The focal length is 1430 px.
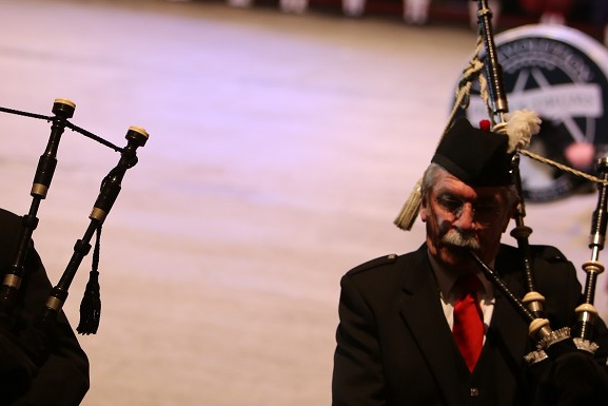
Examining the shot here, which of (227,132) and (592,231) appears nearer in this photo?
(592,231)

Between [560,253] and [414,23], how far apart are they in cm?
1728

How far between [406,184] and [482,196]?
6.93 metres

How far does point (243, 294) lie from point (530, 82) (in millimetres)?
1722

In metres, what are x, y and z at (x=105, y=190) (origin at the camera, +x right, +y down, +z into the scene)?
(-0.38, -0.02, 2.74)

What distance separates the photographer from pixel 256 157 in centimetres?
999

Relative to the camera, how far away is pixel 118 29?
15.9 meters

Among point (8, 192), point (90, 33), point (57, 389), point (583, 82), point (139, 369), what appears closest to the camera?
point (57, 389)

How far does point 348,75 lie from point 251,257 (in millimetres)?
6935

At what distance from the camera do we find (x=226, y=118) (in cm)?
1131

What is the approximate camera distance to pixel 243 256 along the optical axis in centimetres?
756

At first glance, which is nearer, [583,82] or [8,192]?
[583,82]

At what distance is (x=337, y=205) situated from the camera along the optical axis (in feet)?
29.2

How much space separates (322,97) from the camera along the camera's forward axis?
1276 cm

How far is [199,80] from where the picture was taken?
12.9 meters

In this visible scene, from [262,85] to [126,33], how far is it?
311 centimetres

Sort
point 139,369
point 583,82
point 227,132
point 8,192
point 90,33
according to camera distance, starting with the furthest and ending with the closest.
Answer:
1. point 90,33
2. point 227,132
3. point 8,192
4. point 583,82
5. point 139,369

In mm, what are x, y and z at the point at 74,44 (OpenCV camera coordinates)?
(-2279, -1571, 14145)

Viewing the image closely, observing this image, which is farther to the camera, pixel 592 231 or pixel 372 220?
pixel 372 220

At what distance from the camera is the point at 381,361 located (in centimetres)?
284

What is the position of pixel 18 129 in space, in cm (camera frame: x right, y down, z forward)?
(-207, -54, 1028)

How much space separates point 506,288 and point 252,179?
21.6ft

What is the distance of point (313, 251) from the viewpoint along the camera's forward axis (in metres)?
7.80
